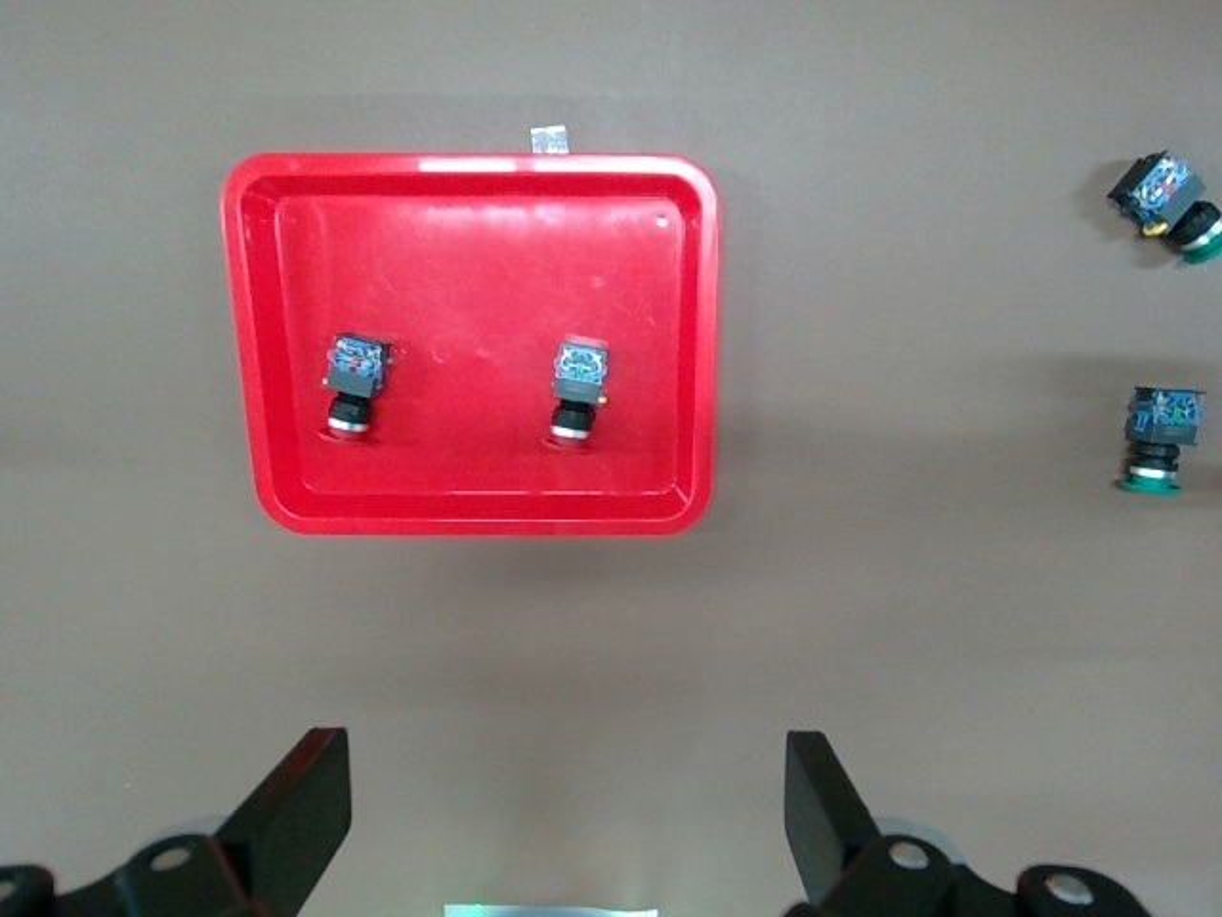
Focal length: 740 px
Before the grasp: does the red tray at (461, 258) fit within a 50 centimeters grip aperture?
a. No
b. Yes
b
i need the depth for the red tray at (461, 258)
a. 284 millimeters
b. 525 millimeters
b
